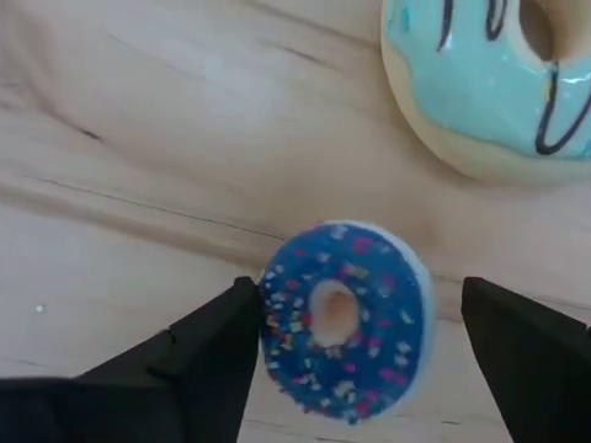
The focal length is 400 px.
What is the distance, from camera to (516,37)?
87 mm

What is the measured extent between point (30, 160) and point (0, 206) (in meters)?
0.014

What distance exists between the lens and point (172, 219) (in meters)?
0.112

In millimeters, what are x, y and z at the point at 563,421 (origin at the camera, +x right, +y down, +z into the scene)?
(47, 35, 66)

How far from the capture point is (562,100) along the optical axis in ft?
0.287

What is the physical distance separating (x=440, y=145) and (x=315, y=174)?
0.112ft

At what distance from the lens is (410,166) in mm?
114

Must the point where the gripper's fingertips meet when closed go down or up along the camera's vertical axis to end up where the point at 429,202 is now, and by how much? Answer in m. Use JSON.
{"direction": "up", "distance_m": 0.025}

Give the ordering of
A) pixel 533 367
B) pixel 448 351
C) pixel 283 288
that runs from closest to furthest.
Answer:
1. pixel 533 367
2. pixel 283 288
3. pixel 448 351

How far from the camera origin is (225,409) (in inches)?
3.17

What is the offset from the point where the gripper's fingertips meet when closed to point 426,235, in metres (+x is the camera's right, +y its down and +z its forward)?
(0.020, -0.016, 0.008)

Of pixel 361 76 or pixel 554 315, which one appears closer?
pixel 554 315

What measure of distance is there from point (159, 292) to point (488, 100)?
0.098m

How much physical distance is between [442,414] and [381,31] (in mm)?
113

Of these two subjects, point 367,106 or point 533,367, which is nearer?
point 533,367

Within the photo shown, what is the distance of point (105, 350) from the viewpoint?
11.5cm

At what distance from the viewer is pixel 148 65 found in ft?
0.354

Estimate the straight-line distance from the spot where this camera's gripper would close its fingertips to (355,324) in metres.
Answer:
0.017

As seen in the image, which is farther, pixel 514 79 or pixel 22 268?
pixel 22 268

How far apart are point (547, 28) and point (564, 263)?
70 millimetres

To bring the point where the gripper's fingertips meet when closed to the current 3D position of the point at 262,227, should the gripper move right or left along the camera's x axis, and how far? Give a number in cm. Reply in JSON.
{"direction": "left", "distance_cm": 2.8}

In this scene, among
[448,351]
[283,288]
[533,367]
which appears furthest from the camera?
[448,351]

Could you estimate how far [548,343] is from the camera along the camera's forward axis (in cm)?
6.9

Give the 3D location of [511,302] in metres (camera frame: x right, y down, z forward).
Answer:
(0.048, 0.018, 0.085)

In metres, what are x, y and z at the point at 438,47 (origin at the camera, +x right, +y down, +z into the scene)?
(0.033, -0.040, 0.091)

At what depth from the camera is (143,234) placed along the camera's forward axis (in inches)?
4.42

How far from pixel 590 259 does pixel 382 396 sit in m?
0.083
